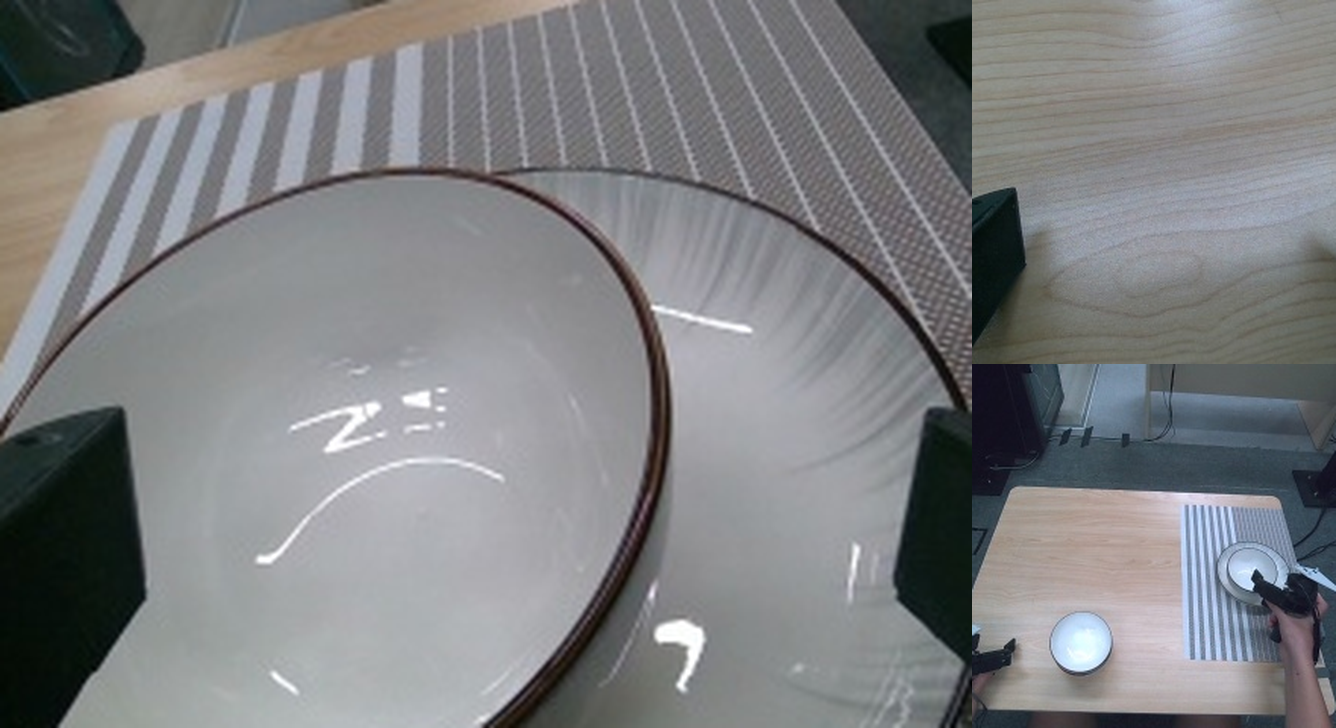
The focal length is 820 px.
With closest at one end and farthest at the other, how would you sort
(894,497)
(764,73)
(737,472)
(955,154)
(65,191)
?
(894,497), (737,472), (764,73), (65,191), (955,154)

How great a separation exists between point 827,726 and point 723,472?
5.8 cm

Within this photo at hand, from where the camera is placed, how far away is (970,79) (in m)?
1.262

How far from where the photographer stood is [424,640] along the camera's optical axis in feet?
0.560

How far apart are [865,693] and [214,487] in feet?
0.436

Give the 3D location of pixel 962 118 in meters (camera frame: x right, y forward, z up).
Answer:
(0.703, 1.236, 0.364)

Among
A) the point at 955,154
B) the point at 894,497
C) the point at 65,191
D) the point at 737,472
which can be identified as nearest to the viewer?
the point at 894,497

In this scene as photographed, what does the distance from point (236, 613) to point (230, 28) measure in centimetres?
221.7

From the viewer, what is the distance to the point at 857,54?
27.6 centimetres

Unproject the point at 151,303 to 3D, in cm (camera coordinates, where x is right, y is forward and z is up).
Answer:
(-6.8, 16.2, 1.2)

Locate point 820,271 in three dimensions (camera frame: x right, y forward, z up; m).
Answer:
(0.072, 0.179, 0.020)

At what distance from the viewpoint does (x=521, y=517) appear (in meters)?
0.183

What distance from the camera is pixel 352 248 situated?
16.9cm

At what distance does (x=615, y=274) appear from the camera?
130 millimetres

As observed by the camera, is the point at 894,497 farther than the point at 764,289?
No

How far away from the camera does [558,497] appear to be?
0.585 ft

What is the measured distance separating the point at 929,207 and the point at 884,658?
0.451 feet

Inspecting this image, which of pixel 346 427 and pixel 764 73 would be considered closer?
pixel 346 427

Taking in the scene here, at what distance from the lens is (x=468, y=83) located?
12.63 inches

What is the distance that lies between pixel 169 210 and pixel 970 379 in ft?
0.898

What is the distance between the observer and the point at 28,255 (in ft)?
1.055

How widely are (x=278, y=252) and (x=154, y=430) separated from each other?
1.83 inches

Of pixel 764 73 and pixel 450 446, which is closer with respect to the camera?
pixel 450 446
